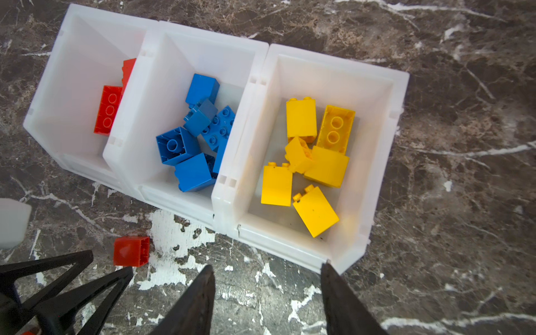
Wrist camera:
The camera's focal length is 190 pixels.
If you reflected this image in a mirror held along its side edge, would the reflection show the yellow brick @ x=319, y=217 to the left or right of the small blue square brick @ x=177, y=143?
Left.
If the gripper moved left, as seen from its wrist camera, would that carry it toward the small blue square brick @ x=177, y=143?
Yes.
